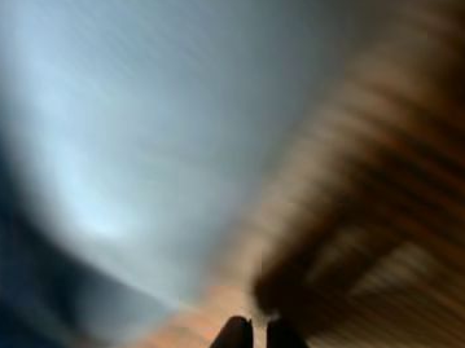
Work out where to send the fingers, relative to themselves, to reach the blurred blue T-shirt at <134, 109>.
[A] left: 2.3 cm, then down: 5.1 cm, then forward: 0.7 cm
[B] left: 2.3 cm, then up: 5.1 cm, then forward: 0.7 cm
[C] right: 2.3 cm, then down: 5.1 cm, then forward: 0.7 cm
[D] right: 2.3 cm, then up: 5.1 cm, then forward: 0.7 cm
B
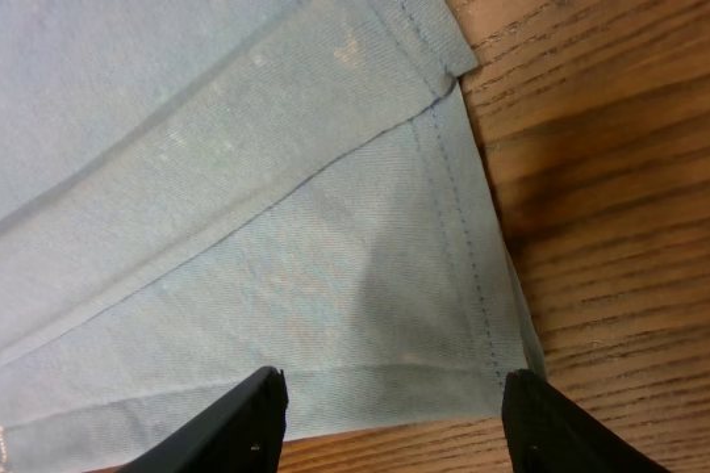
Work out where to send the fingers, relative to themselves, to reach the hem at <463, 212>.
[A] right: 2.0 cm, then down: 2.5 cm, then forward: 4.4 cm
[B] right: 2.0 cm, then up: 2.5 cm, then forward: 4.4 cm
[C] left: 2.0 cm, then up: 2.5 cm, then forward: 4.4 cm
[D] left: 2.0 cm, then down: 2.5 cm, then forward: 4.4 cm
B
